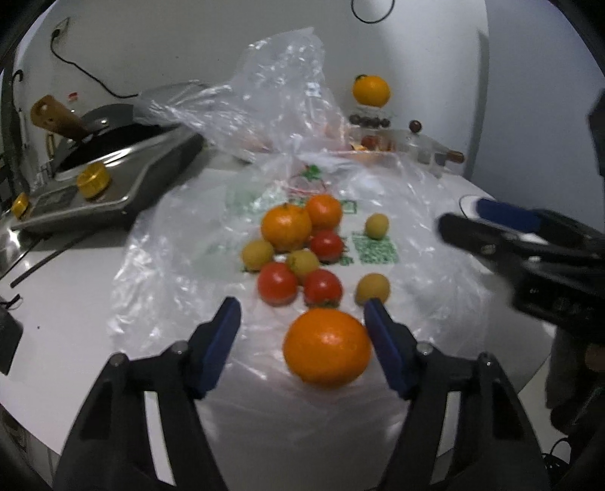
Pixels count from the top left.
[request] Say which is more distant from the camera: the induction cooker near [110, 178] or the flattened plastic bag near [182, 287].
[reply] The induction cooker.
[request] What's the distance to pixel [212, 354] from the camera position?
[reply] 2.9 inches.
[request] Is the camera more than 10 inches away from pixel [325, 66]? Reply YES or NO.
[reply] YES.
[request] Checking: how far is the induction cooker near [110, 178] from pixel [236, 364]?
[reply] 8.6 inches.
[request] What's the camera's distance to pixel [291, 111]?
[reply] 12.5 inches.
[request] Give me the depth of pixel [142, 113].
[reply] 11.7 inches.
